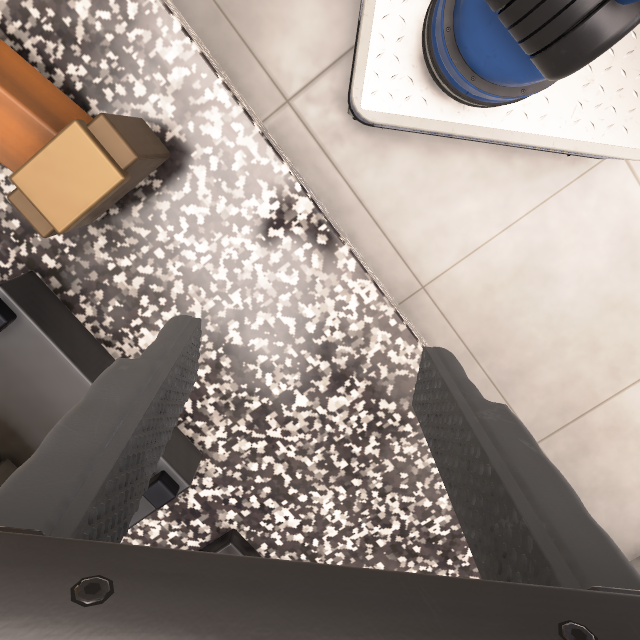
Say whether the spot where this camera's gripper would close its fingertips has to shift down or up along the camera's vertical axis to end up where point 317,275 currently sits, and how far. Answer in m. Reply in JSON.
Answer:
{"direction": "up", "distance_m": 0.042}

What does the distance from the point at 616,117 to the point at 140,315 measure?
896mm

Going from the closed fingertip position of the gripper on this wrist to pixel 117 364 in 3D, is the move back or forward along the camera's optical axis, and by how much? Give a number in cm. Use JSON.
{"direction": "back", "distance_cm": 5.5}

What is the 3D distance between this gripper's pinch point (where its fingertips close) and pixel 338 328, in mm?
145

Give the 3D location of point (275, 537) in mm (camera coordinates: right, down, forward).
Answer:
(-31, 152, 398)

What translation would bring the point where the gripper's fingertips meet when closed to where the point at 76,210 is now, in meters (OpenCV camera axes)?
(-0.111, -0.067, 0.060)

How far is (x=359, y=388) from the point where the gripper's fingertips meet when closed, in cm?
16.1

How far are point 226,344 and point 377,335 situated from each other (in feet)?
0.309

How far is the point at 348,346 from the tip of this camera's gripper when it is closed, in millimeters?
149

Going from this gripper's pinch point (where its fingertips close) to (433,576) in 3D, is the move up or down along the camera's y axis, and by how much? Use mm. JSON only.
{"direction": "down", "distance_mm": 19}

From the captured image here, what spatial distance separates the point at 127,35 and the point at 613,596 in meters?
0.328

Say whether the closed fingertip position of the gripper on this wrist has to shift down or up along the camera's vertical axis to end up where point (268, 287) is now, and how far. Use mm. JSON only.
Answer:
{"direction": "up", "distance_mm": 35}

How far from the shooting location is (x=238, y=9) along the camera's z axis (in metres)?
1.133

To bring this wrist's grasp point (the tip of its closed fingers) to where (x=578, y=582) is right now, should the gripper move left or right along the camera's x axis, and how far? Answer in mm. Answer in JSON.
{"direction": "right", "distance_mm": 47}

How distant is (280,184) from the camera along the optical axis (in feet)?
1.070

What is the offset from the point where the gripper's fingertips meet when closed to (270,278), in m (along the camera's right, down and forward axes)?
(-0.026, -0.040, 0.135)

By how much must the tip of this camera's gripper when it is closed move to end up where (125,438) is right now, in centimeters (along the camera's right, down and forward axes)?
(-3.7, 0.9, -8.9)

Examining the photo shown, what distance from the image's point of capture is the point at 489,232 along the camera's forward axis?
1.259 meters

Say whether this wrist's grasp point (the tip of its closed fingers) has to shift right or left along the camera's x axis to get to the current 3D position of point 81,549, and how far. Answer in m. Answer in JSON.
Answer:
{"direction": "left", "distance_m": 0.026}

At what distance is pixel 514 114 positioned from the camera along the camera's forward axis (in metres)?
0.933
